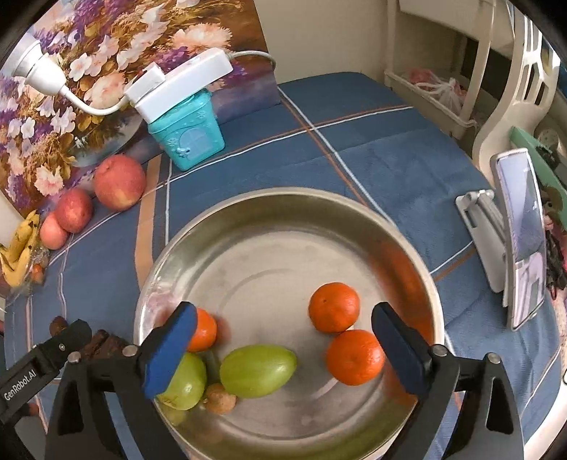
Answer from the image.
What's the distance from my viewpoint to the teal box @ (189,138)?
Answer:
0.235 m.
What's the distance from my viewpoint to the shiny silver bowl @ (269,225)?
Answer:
0.194 m.
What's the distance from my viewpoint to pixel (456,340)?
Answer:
0.127 m.
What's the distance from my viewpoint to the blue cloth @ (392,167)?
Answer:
0.220 m.
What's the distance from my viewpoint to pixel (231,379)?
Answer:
0.119 m.
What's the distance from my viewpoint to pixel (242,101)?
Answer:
0.294 m.
